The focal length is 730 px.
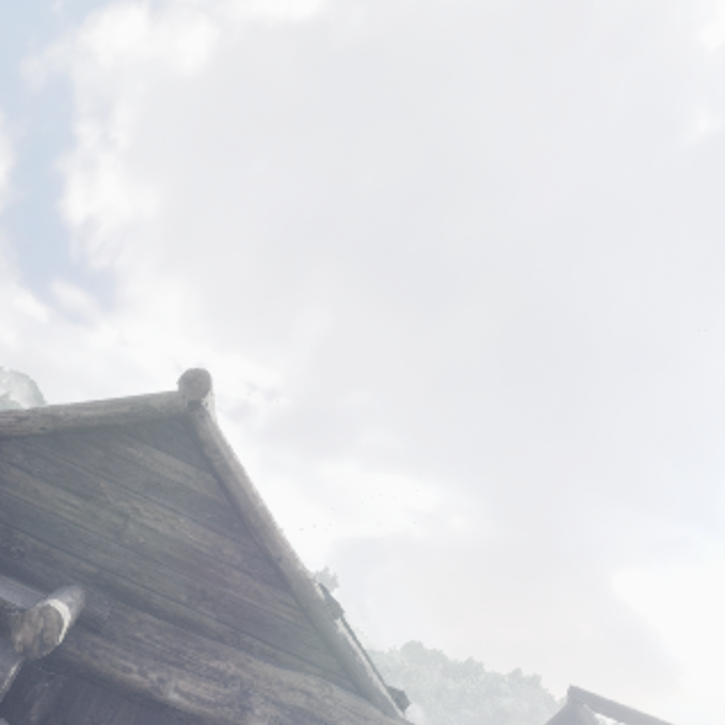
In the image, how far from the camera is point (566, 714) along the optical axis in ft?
68.7

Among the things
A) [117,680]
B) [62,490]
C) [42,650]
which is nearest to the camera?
[42,650]

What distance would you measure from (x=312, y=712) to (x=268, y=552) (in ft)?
6.16

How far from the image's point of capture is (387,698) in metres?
9.74

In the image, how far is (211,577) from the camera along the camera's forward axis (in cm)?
960

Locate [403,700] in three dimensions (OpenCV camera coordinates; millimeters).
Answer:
(566, 4433, 10426)

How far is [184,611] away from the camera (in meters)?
9.44

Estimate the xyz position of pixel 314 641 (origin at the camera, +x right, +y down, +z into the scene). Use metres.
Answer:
(-0.58, 3.41, 9.70)

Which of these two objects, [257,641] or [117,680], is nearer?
[117,680]

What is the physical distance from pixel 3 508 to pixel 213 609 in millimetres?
2814

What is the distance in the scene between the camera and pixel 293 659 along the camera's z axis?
9598mm

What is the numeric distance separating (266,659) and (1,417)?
4.41m

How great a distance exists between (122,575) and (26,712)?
1.63 meters

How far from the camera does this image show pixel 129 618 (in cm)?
921

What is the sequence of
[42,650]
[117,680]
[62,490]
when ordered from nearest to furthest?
[42,650] → [117,680] → [62,490]

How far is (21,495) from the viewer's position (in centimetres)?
933

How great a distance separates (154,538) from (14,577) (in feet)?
5.12

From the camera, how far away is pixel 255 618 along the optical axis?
378 inches

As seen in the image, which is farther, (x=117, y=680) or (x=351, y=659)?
(x=351, y=659)

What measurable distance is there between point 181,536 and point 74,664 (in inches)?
68.2

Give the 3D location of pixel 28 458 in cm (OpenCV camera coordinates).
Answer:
(-413, 114, 945)

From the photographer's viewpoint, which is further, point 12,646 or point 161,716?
point 161,716

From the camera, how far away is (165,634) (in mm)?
9255
